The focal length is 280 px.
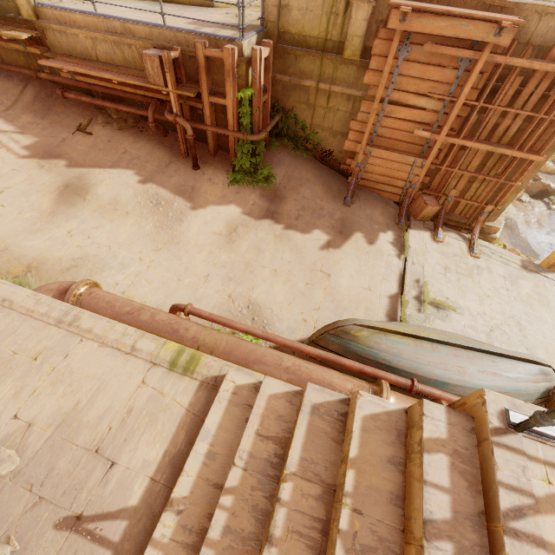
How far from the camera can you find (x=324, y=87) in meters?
8.13

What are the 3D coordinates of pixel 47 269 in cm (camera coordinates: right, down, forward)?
(-497, -18, 598)

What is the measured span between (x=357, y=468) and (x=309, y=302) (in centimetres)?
449

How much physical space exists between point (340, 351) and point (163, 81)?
305 inches

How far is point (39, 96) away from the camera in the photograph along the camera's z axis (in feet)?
28.7

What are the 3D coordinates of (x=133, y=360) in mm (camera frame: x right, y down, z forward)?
(-1889, 1090, 3652)

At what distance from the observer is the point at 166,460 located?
2998 millimetres

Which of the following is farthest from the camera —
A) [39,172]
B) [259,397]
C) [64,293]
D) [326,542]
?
[39,172]

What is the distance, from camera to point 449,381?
194 inches

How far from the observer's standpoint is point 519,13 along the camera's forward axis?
6.13 meters

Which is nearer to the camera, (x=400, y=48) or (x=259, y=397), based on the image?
(x=259, y=397)

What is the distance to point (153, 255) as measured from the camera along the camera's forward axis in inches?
268

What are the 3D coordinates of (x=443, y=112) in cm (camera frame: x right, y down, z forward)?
(456, -454, 762)

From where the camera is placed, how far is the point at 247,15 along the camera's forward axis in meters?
8.65

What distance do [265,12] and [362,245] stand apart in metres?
6.77

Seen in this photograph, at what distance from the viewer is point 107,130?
336 inches

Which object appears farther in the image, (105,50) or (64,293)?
(105,50)

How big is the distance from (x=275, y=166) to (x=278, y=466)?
27.3ft

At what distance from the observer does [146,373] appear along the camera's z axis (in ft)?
11.7

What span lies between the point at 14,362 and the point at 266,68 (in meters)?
8.30

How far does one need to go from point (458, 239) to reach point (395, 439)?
8.81 meters

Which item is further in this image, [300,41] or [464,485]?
[300,41]

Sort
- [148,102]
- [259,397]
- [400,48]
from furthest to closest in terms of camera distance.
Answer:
[148,102] → [400,48] → [259,397]
